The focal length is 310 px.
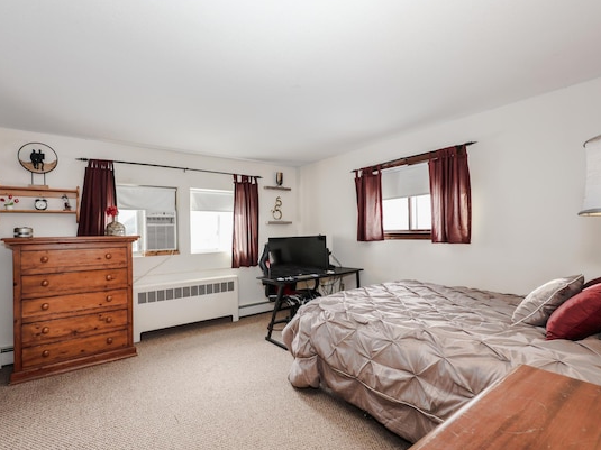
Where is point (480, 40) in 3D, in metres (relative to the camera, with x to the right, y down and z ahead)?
(1.09, -1.12, 1.95)

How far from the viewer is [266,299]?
495cm

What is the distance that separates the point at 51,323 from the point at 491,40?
4.08m

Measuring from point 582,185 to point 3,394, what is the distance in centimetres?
493

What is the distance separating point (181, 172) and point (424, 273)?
3.33 meters

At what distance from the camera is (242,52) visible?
1.98 m

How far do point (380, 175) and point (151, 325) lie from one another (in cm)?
340

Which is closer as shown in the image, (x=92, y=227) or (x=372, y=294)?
(x=372, y=294)

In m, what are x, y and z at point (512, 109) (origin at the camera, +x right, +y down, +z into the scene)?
(1.95, -1.06, 2.96)

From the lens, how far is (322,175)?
16.4 feet

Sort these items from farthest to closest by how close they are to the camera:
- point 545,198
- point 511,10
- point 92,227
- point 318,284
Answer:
point 318,284 > point 92,227 > point 545,198 > point 511,10

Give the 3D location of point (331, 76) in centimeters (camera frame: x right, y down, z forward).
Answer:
(23, -109, 233)

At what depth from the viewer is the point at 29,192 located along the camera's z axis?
3242 mm

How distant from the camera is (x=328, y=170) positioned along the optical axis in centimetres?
490

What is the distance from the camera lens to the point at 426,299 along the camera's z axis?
2.63m

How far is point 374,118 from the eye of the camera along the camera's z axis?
3240 millimetres

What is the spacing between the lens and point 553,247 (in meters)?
2.74

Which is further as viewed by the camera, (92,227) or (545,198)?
(92,227)

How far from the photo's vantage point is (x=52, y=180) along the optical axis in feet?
11.1

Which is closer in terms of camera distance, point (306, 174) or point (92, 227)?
point (92, 227)

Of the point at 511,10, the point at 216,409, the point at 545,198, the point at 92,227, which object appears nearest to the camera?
the point at 511,10

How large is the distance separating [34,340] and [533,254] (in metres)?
4.50

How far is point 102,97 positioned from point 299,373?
273 cm
